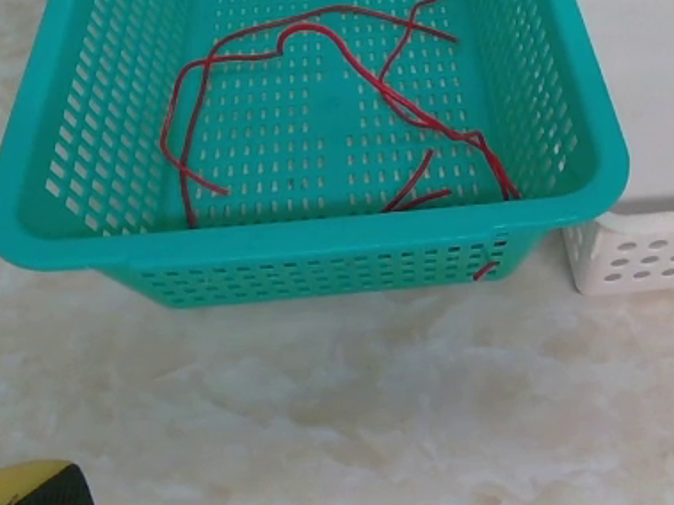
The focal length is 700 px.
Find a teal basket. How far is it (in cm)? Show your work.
Location: (54, 196)
Edge pixels: (23, 78), (584, 26)
Size in pixels = sqrt((584 - 23)^2 + (78 - 26)^2) = 563 px
True size ≈ 26.1 cm
Depth = focal length * true size / size in pixels = 700 * 26.1 / 563 = 32.5 cm
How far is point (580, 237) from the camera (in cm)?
34.1
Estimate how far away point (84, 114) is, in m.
0.340
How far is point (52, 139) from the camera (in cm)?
31.1
